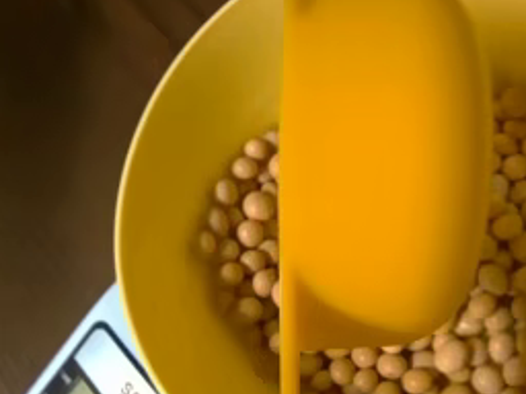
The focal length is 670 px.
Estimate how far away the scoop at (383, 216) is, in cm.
9.9
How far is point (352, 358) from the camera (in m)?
0.15
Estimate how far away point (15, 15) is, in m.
0.30
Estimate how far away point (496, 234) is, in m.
0.15
